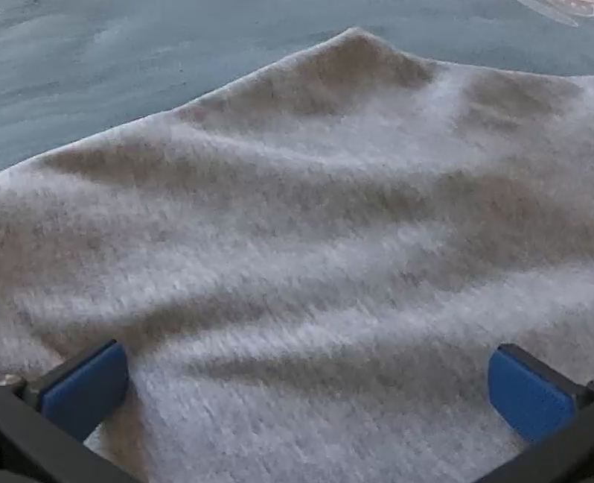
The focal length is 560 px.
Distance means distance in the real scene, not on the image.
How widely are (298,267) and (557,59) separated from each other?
0.263 m

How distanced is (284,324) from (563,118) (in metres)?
0.183

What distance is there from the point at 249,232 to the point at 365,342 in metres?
0.053

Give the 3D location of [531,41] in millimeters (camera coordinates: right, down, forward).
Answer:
(161, -136, 340)

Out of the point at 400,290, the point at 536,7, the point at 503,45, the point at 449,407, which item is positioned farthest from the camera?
the point at 536,7

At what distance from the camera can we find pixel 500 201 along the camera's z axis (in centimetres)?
20.5

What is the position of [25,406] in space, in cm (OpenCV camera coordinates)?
(-4.6, 2.8, 8.3)

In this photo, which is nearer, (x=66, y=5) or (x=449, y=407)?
(x=449, y=407)

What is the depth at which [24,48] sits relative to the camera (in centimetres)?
26.6

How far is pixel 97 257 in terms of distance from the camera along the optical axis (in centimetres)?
16.7

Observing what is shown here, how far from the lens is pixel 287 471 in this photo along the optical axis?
0.434 feet

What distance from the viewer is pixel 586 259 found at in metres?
0.196

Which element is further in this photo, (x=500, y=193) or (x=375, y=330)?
(x=500, y=193)

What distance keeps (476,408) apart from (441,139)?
11.8cm

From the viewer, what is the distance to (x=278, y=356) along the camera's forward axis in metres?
0.153

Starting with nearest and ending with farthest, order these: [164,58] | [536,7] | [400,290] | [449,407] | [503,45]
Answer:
[449,407] < [400,290] < [164,58] < [503,45] < [536,7]

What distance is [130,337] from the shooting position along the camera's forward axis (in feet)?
0.492

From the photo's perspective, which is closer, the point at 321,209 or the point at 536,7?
the point at 321,209

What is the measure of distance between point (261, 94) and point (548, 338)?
0.488 feet

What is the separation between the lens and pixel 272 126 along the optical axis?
221 millimetres

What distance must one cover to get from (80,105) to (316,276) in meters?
0.142

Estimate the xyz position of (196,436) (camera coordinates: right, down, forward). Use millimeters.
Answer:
(-26, 50, 135)

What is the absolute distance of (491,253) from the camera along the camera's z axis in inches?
7.47
